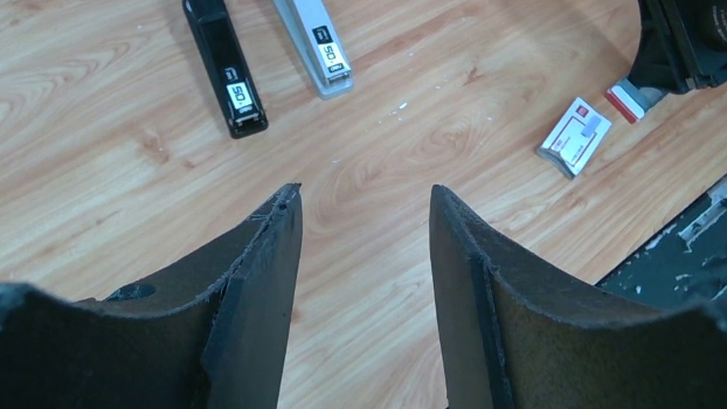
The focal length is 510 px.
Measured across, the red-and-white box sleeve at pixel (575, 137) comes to 40 mm.
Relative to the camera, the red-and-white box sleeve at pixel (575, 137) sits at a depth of 444 mm.
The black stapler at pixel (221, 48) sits 396 mm from the camera.
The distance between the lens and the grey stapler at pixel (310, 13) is 419 mm.
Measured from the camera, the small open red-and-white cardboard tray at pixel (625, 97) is 470 mm away.
